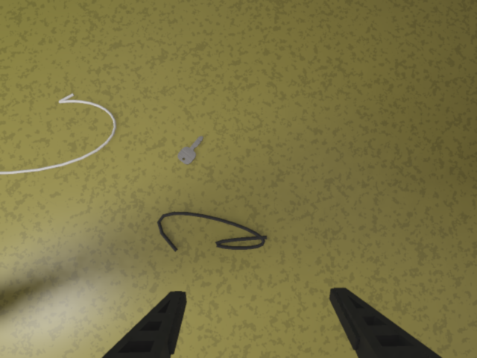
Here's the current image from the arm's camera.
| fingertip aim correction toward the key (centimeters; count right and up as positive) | (-7.4, 1.2) |
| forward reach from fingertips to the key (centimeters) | 23.5 |
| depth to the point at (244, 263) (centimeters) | 29.7 |
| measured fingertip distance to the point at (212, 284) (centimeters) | 22.0 |
